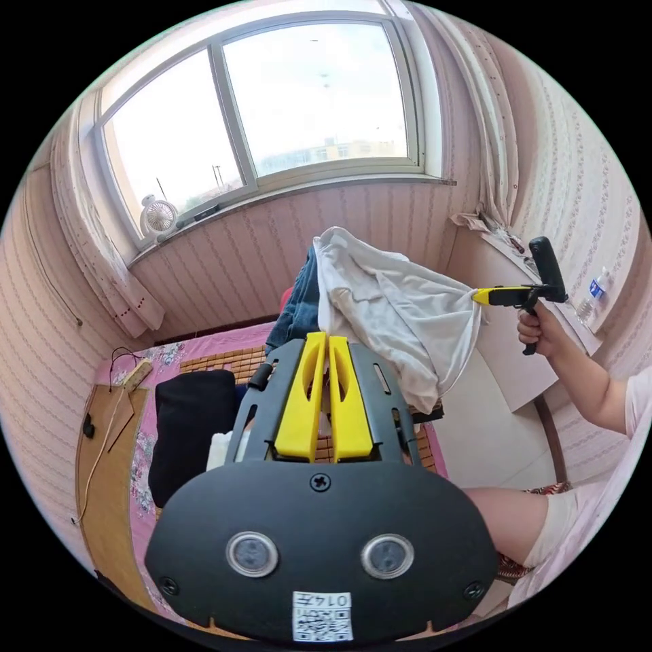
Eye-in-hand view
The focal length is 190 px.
### How far away from the viewer does the point at (343, 490) sit, in millimeters? Just the number.
44

### Is the point at (222, 415) nearer than 390 millimetres to the camera or not? Write 1 for yes and 0 for no.
1

### If I'm looking through this camera, how far away is the point at (371, 471), in millimeters? Just the number.
49

### How far into the scene is the point at (394, 487), counting from the camera, in millimeters? Just the number.
44

### What's the range from the camera to the point at (282, 489), in millimeters? Just the number.
43

### Find the depth of the point at (299, 494). In millimeters, please. Just the number.
43

